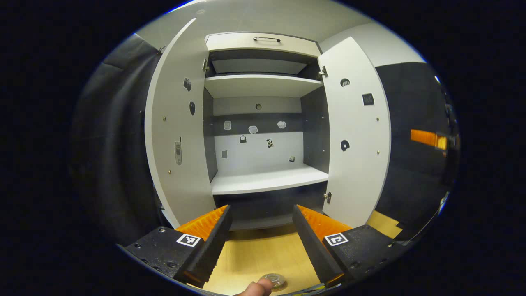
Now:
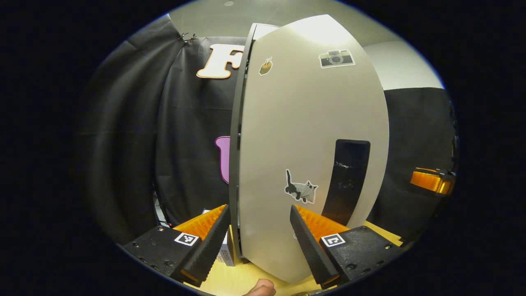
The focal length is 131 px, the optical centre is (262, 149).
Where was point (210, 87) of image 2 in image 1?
hidden
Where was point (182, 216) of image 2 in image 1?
hidden
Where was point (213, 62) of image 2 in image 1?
hidden
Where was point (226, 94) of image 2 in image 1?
hidden
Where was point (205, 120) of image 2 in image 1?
hidden
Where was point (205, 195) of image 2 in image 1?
hidden
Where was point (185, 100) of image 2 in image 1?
hidden
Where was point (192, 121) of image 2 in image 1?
hidden
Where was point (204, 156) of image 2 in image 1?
hidden
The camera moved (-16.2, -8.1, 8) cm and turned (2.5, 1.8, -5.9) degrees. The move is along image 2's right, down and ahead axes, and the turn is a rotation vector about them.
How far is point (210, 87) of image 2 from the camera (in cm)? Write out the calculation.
Same point in image 1: hidden, so can't triangulate
Estimated depth ≈ 52.8 cm
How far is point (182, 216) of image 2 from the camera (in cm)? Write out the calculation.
Same point in image 1: hidden, so can't triangulate
Estimated depth ≈ 54.5 cm
